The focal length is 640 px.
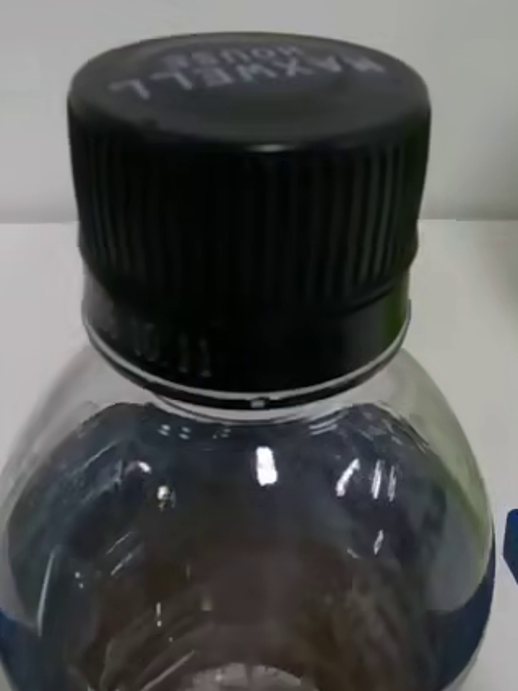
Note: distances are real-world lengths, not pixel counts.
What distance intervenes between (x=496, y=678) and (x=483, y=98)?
1.008ft

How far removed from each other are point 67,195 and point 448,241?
0.24m

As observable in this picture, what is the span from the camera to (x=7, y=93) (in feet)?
1.16

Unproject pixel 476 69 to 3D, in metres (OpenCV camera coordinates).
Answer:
(0.123, -0.155, 0.357)

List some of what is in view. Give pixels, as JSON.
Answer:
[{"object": "black cap", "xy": [249, 182]}]

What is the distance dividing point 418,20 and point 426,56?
0.02 meters

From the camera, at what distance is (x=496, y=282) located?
361 millimetres

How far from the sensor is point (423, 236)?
0.40 m

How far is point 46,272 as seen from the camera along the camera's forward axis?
1.166ft

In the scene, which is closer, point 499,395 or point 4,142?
point 499,395

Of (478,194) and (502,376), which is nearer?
(502,376)

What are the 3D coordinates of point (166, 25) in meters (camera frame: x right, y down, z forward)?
(-0.048, -0.168, 0.337)

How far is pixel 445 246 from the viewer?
0.39 m

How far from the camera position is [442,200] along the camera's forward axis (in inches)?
16.10

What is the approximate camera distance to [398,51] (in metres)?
0.35

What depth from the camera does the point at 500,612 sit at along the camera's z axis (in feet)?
0.69

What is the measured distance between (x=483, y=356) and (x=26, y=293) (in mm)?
237
